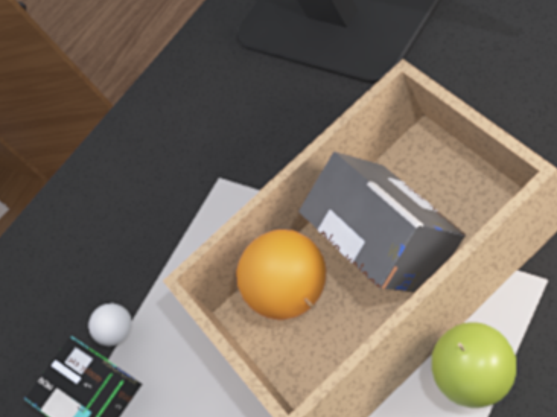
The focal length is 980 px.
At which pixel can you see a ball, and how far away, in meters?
[110, 324], 0.946 meters

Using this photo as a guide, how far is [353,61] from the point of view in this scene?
1.024 metres

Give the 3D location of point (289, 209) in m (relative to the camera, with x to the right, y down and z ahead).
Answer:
(0.011, 0.001, 0.922)

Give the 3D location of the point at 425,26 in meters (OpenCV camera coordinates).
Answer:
(0.154, -0.191, 1.018)

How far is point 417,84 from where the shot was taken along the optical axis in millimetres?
893

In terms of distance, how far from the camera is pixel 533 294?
0.818 metres

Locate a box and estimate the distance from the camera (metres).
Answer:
[84,393], 0.927 metres

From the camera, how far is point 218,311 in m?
0.942

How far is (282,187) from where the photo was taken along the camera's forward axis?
0.899 m

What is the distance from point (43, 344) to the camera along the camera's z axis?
1016 millimetres

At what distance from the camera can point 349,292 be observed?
0.891m

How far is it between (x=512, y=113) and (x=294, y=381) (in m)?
0.323

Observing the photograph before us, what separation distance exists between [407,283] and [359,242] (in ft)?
0.173

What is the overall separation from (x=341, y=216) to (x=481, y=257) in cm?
12.7

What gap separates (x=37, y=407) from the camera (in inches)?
37.08

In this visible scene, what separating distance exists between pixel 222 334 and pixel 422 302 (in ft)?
0.598
